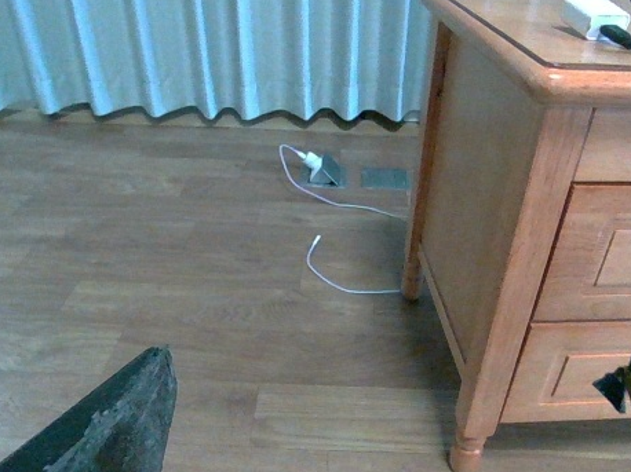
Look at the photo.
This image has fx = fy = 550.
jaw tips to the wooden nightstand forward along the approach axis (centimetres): 34.1
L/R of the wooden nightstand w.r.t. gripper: right
